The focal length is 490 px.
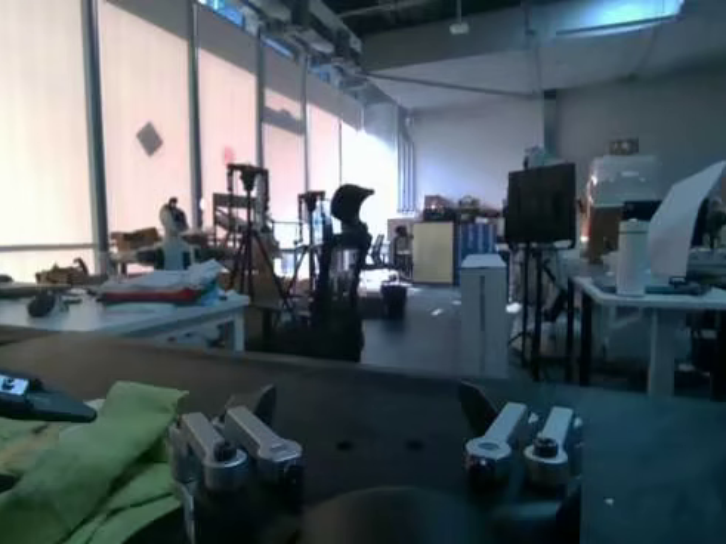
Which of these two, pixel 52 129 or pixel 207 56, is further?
pixel 207 56

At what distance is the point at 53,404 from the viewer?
0.239 m

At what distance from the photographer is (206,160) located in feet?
18.866

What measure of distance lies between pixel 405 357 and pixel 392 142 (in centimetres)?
485.4

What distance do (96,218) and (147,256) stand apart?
1.861m

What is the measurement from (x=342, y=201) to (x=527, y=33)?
5.213m

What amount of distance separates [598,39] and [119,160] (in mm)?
5673

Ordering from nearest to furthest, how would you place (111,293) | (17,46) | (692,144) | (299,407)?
(299,407) < (111,293) < (17,46) < (692,144)

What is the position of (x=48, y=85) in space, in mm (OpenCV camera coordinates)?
(-2691, -1595, 4049)

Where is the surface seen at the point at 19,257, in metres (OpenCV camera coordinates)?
(-2.797, -0.115, 3.836)

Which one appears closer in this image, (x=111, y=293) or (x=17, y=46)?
(x=111, y=293)

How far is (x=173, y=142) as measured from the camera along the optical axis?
534.7 cm

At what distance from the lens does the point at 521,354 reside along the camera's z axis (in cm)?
364.8

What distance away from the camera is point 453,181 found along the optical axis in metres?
7.650

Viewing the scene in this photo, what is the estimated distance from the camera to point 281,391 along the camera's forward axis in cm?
58.3

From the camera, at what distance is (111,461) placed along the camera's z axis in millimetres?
306

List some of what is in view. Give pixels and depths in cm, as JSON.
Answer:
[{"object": "shirt", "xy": [92, 442], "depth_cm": 31.4}]

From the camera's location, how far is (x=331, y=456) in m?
0.417
